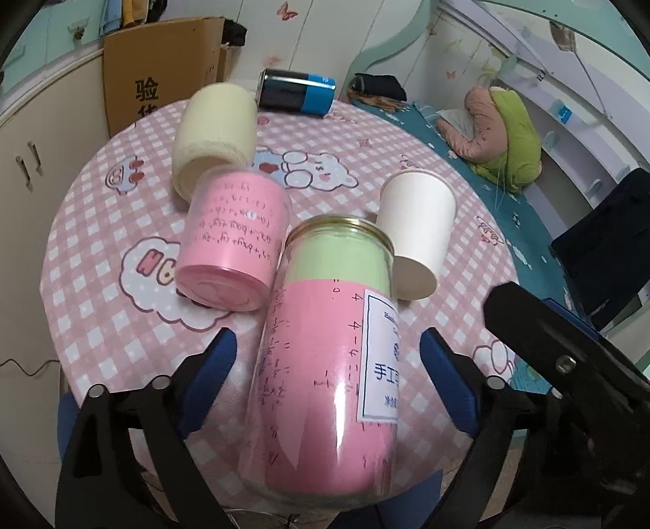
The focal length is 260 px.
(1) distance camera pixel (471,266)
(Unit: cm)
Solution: about 24.5 cm
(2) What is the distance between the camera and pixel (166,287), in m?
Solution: about 0.148 m
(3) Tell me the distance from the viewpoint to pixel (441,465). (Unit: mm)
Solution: about 122 mm
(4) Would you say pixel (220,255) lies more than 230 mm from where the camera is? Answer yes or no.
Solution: no
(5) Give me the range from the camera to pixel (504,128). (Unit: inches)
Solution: about 39.8 in
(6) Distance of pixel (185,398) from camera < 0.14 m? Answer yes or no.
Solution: yes
